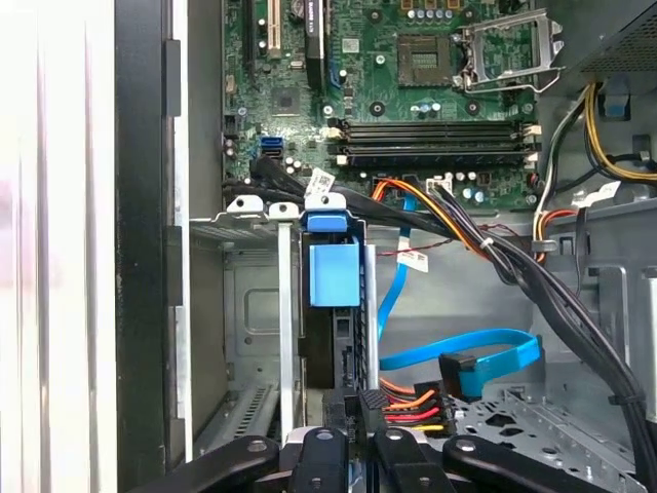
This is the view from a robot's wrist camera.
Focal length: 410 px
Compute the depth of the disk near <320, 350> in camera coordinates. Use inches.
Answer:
Approximately 7.0 in
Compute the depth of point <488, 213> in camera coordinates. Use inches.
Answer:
Approximately 12.6 in
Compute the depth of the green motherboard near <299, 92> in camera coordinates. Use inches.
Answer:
Approximately 12.4 in
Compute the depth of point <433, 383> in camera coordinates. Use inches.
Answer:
Approximately 7.3 in
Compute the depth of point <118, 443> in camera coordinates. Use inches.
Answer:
Approximately 6.0 in
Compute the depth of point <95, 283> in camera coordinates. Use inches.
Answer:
Approximately 6.1 in
